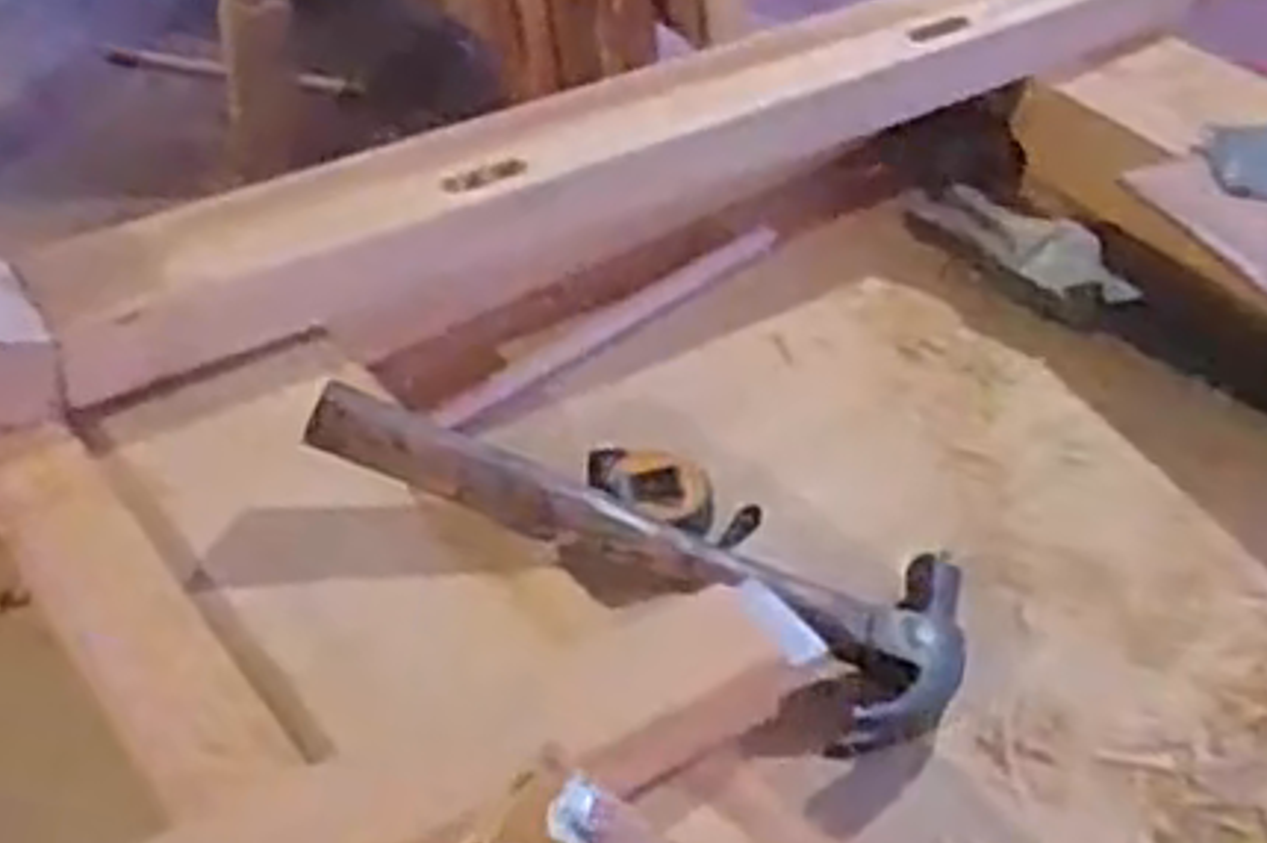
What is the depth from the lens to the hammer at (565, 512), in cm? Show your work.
Opposite edges: (303, 439), (966, 652)
True size across the line of sight ≈ 33.3 cm
Apparent size = sqrt((966 - 303)^2 + (652 - 439)^2) = 696 px
Focal length ≈ 1690 px
Depth = focal length * true size / apparent size = 1690 * 33.3 / 696 = 80.9 cm
